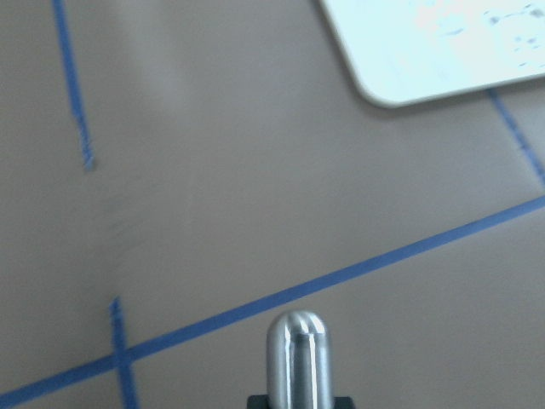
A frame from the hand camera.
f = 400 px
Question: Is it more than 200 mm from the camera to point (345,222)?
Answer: Yes

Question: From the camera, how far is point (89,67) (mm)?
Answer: Seen from the camera, point (89,67) lies at a depth of 358 mm.

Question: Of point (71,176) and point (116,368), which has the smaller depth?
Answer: Comparing point (71,176) and point (116,368), the smaller distance from the camera belongs to point (116,368).

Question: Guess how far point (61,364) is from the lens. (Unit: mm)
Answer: Point (61,364) sits 273 mm from the camera.

